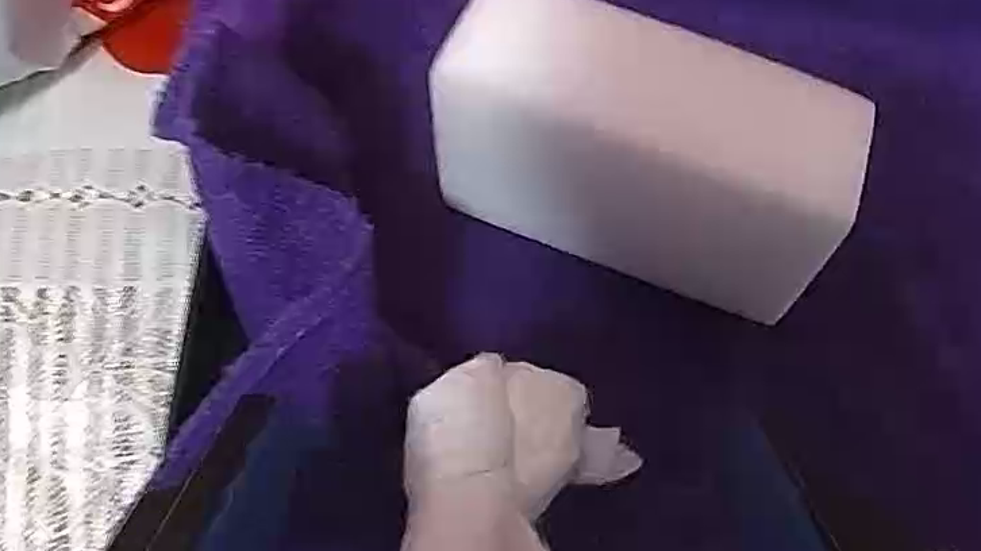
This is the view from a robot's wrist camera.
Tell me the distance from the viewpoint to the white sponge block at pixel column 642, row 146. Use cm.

It's 14.5 cm away.

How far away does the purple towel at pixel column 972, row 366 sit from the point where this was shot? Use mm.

Roughly 182 mm.

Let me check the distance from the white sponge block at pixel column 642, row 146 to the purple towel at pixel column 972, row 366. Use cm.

About 11.2 cm, straight-line.

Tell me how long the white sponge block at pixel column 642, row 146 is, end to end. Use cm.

I'd guess 8.1 cm.

